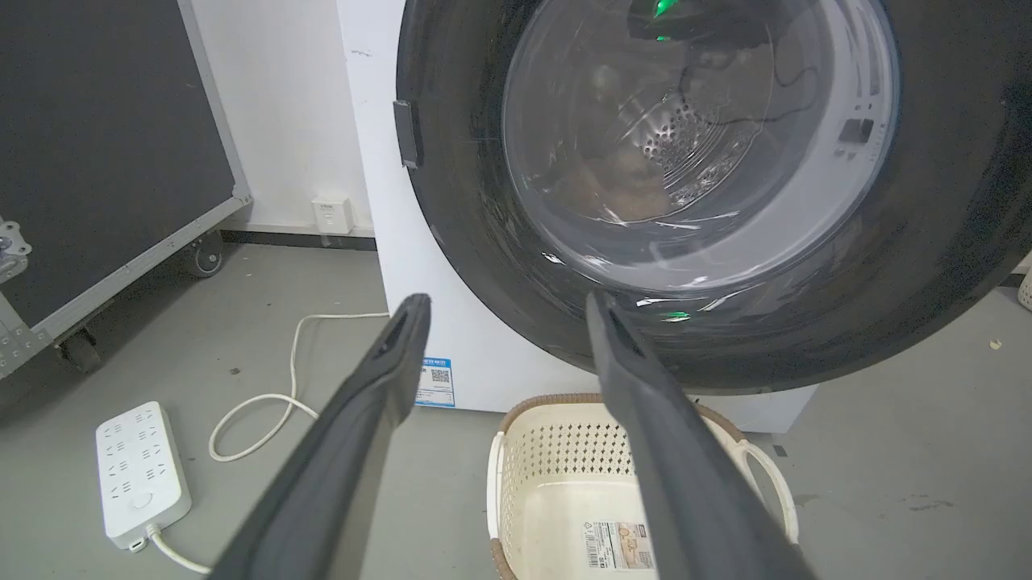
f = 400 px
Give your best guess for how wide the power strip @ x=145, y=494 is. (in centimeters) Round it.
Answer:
about 11 cm
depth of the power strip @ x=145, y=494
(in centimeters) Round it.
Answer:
about 52 cm
